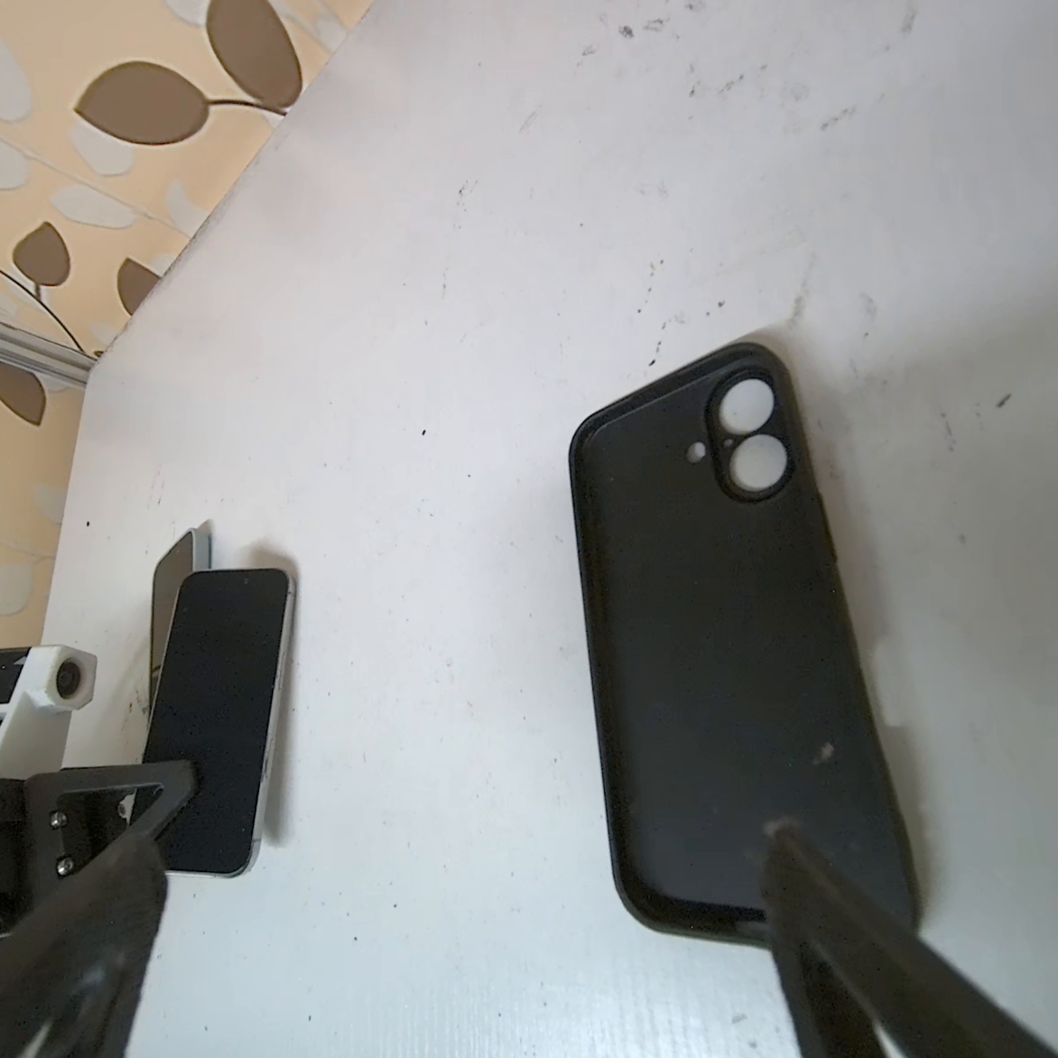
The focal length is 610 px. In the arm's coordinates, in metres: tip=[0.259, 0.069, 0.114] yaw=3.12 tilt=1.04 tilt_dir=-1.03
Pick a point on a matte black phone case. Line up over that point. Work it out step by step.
Matte black phone case: at (737, 735)
Spot straight below the gripper: (707, 826)
Error right in the image ≈ 0.012 m
Error up in the image ≈ 0.022 m
Image right, in the arm's axes = (cos(yaw), sin(yaw)) = (cos(3.12), sin(3.12)) = (-1.000, 0.022)
Image up, in the arm's axes = (-sin(yaw), cos(yaw)) = (-0.022, -1.000)
Move = error right × image right + error up × image up = 0.012 × (-1.000, 0.022) + 0.022 × (-0.022, -1.000) = (-0.012, -0.022) m
Target = tip + move = (0.259, 0.069) + (-0.012, -0.022) = (0.247, 0.047) m
Distance to move = √((-0.012)² + (-0.022)²) = 0.025 m
Lined up before moving (within 0.02 m)? 0.025 ≥ 0.02, so no
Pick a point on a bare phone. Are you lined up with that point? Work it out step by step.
Bare phone: at (218, 697)
Spot straight below the gripper: (707, 826)
Error right in the image ≈ -0.257 m
Error up in the image ≈ 0.048 m
Image right, in the arm's axes = (cos(yaw), sin(yaw)) = (cos(3.12), sin(3.12)) = (-1.000, 0.022)
Image up, in the arm's axes = (-sin(yaw), cos(yaw)) = (-0.022, -1.000)
Move = error right × image right + error up × image up = -0.257 × (-1.000, 0.022) + 0.048 × (-0.022, -1.000) = (0.256, -0.054) m
Target = tip + move = (0.259, 0.069) + (0.256, -0.054) = (0.515, 0.015) m
Distance to move = √(0.256² + (-0.054)²) = 0.262 m
Lined up (within 0.02 m)? 0.262 ≥ 0.02, so no
